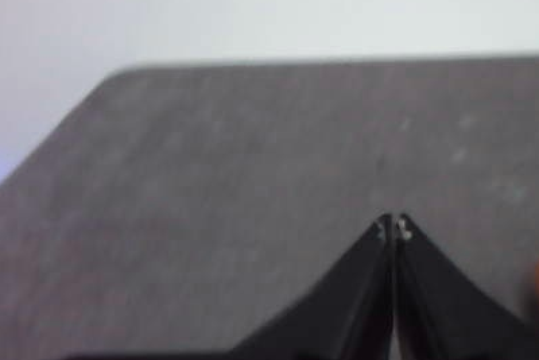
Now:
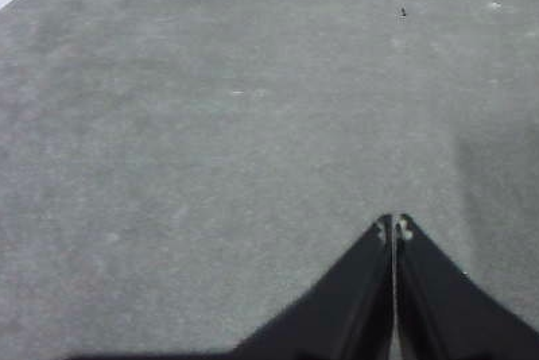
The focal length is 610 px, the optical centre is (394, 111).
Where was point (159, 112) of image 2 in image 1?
[165, 278]
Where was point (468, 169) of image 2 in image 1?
hidden
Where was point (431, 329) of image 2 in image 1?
on the gripper
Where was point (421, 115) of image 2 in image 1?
hidden
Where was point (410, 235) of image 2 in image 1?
on the gripper
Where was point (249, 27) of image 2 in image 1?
[243, 183]
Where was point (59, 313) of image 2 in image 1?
out of view
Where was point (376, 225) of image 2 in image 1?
on the gripper
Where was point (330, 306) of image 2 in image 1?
on the gripper
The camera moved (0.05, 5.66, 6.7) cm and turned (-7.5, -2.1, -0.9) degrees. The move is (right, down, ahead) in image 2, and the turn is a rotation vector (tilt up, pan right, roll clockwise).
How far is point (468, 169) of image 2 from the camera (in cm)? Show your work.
Same point in image 1: hidden, so can't triangulate
Depth ≈ 33.6 cm
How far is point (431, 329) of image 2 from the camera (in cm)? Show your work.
Same point in image 1: it moves with the camera, so can't triangulate
Depth ≈ 8.5 cm
